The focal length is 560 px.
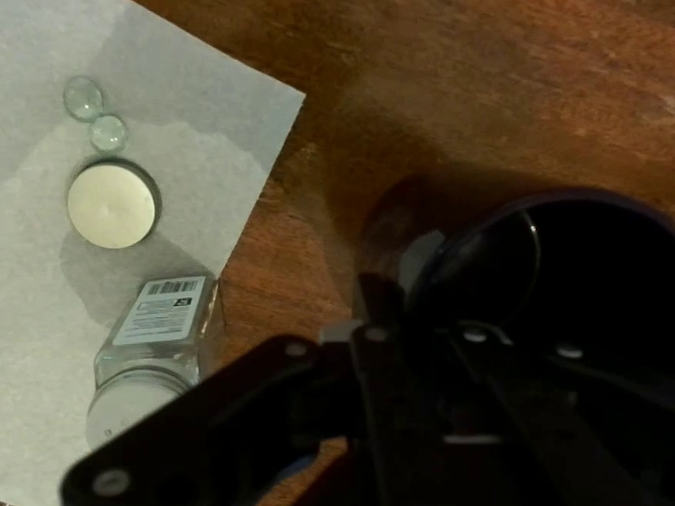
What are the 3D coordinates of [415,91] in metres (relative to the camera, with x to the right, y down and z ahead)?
(0.036, -0.077, 0.272)

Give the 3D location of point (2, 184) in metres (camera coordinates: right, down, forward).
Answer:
(-0.162, -0.033, 0.261)

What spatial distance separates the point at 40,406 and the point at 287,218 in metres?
0.173

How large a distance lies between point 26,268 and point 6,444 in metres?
0.108

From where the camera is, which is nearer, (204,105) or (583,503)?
(583,503)

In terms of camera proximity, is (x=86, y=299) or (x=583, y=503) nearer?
(x=583, y=503)

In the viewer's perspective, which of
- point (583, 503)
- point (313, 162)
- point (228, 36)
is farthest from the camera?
point (313, 162)

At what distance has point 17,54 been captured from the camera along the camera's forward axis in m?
0.244

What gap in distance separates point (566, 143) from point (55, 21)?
0.810 ft

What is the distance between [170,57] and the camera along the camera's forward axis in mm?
249

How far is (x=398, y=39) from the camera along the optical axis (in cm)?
26.4

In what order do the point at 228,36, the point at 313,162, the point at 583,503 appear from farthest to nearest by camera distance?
the point at 313,162
the point at 228,36
the point at 583,503

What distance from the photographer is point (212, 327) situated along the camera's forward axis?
25.7 centimetres

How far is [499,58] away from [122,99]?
6.95 inches

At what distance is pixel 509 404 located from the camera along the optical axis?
9.9 centimetres

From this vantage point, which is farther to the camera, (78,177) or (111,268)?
(111,268)

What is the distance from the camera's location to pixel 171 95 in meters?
0.254

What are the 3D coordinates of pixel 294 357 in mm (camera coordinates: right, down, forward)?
(-9, 22, 117)

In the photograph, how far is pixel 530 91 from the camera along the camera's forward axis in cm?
27.9

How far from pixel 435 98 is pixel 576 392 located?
186 mm

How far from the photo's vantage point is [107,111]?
0.257 m

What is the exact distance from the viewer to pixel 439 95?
0.274m

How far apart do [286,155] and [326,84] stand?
0.038 metres
